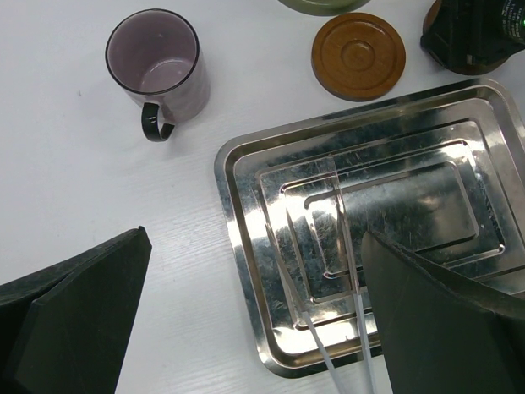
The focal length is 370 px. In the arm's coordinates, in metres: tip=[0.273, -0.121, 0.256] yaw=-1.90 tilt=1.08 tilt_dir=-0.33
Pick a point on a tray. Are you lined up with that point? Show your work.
Tray: pixel (428, 153)
Spot straight below the gripper: (266, 255)
Error right in the image ~ 0.181 m
Error up in the image ~ 0.114 m
Image right, in the arm's axes = (cos(yaw), sin(yaw)) = (cos(-1.90), sin(-1.90)) = (-0.323, -0.946)
Image up, in the arm's axes = (-sin(yaw), cos(yaw)) = (0.946, -0.323)
Move = error right * image right + error up * image up = 0.181 * (-0.323, -0.946) + 0.114 * (0.946, -0.323) = (0.049, -0.208) m
Goal = tip + move = (0.273, -0.121) + (0.049, -0.208) = (0.322, -0.329) m
Length of the move = sqrt(0.049**2 + (-0.208)**2) = 0.214 m
Lined up (within 0.02 m)? 0.214 >= 0.02, so no
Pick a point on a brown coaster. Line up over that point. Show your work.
Brown coaster: pixel (358, 47)
Spot straight below the gripper: (266, 255)
Error right in the image ~ 0.106 m
Error up in the image ~ 0.239 m
Image right, in the arm's axes = (cos(yaw), sin(yaw)) = (cos(-1.90), sin(-1.90)) = (-0.323, -0.946)
Image up, in the arm's axes = (-sin(yaw), cos(yaw)) = (0.946, -0.323)
Move = error right * image right + error up * image up = 0.106 * (-0.323, -0.946) + 0.239 * (0.946, -0.323) = (0.192, -0.177) m
Goal = tip + move = (0.273, -0.121) + (0.192, -0.177) = (0.465, -0.298) m
Length of the move = sqrt(0.192**2 + (-0.177)**2) = 0.261 m
Lined up before the move (within 0.02 m)? 0.261 >= 0.02, so no
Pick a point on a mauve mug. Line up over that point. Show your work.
Mauve mug: pixel (154, 56)
Spot straight below the gripper: (266, 255)
Error right in the image ~ -0.124 m
Error up in the image ~ 0.213 m
Image right, in the arm's axes = (cos(yaw), sin(yaw)) = (cos(-1.90), sin(-1.90)) = (-0.323, -0.946)
Image up, in the arm's axes = (-sin(yaw), cos(yaw)) = (0.946, -0.323)
Move = error right * image right + error up * image up = -0.124 * (-0.323, -0.946) + 0.213 * (0.946, -0.323) = (0.242, 0.049) m
Goal = tip + move = (0.273, -0.121) + (0.242, 0.049) = (0.515, -0.072) m
Length of the move = sqrt(0.242**2 + 0.049**2) = 0.247 m
Lined up before the move (within 0.02 m)? 0.247 >= 0.02, so no
